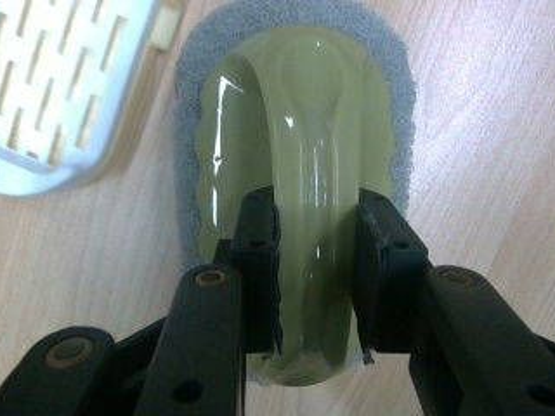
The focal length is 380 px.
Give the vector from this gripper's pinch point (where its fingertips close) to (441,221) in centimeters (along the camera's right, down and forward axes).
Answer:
(6.0, -0.1, 4.9)

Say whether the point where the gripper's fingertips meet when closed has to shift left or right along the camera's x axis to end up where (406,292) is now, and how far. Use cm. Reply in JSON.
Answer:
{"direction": "right", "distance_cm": 1.7}

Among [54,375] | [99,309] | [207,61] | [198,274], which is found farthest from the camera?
[99,309]

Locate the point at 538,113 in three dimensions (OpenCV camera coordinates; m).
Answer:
(0.107, -0.039, 0.152)

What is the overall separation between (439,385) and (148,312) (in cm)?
14.1

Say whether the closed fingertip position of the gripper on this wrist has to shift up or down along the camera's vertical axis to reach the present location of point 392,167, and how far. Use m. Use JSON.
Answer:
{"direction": "up", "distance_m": 0.021}

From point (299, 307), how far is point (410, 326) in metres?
0.03

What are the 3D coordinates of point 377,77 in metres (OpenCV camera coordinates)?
(0.030, -0.039, 0.112)

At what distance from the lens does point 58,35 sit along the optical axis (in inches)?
5.72

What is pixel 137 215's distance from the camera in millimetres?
167

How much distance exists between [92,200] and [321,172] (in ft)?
0.39

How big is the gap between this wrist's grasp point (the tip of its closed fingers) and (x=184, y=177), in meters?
0.06

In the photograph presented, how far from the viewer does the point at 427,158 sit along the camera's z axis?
0.16 meters

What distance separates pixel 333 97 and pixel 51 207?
141 mm

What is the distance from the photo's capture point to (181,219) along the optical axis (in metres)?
0.16

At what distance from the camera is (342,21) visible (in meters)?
0.12

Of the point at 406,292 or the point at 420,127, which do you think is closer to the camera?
the point at 406,292

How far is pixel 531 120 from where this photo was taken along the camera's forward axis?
6.02 inches

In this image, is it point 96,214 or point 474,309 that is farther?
point 96,214

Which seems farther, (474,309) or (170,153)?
(170,153)

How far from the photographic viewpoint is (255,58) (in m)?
0.10

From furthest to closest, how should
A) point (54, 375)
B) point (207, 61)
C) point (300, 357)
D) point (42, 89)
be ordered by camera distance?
1. point (42, 89)
2. point (207, 61)
3. point (300, 357)
4. point (54, 375)

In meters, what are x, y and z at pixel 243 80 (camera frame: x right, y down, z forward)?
(-0.010, -0.036, 0.106)

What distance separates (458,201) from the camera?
0.16 metres

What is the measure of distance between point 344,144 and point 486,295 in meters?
0.05

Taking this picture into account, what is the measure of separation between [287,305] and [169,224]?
0.09m

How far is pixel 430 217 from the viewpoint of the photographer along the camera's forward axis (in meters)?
0.16
